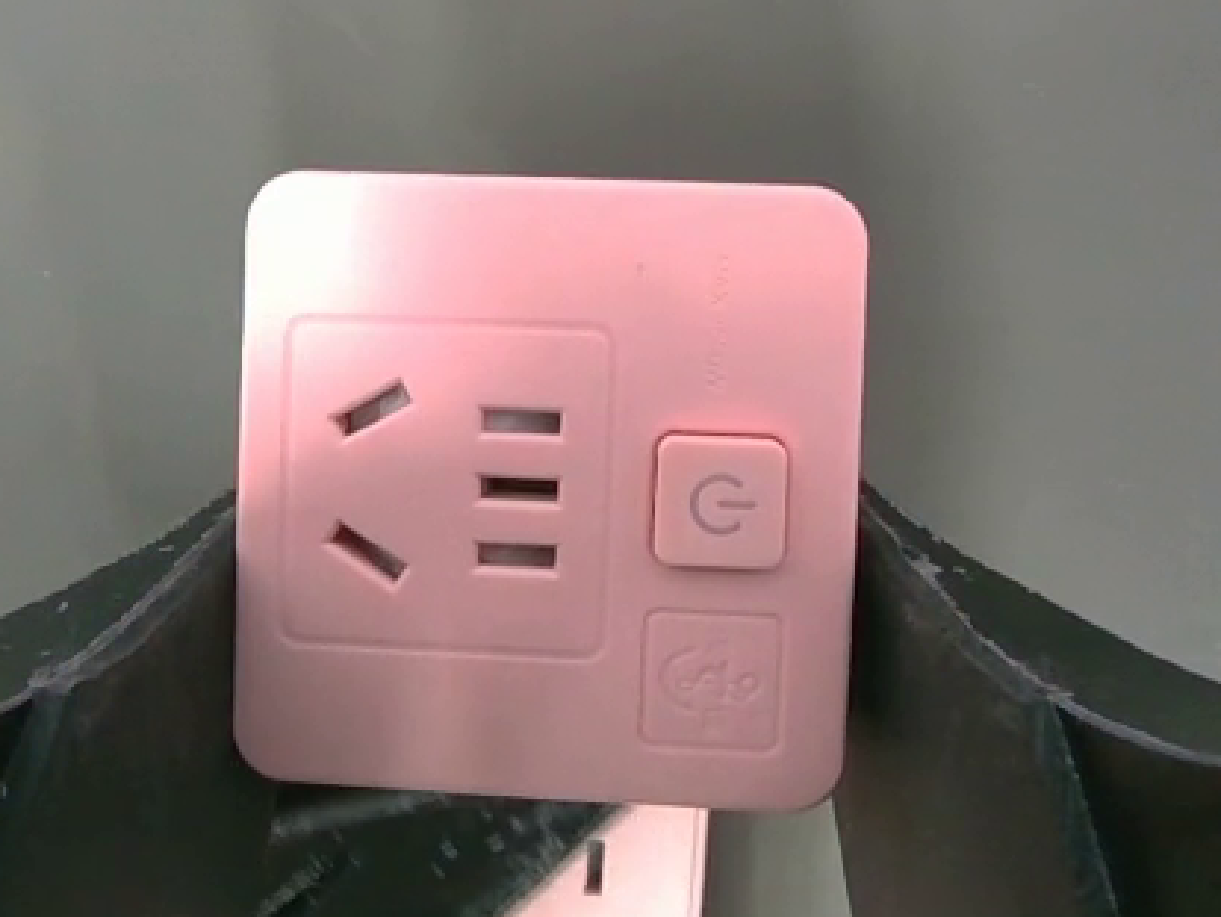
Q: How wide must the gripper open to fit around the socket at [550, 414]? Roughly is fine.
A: 0.06 m
